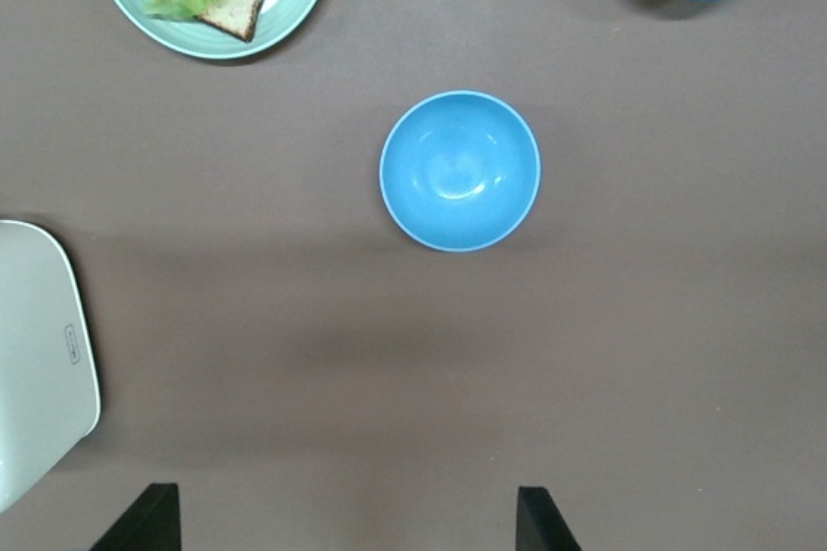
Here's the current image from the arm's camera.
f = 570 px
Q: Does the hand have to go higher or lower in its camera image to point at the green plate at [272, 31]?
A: That's a move up.
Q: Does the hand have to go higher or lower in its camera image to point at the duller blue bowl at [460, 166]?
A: That's a move up.
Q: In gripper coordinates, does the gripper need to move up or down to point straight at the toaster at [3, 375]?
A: Move the gripper down.
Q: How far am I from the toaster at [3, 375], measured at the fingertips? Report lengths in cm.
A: About 39.3 cm from the toaster at [3, 375].
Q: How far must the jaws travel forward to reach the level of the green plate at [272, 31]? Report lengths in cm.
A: 34.4 cm forward.
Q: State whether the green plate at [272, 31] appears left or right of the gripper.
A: The green plate at [272, 31]? left.
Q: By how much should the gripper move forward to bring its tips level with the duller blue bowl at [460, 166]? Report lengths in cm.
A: I'd say 36.5 cm.
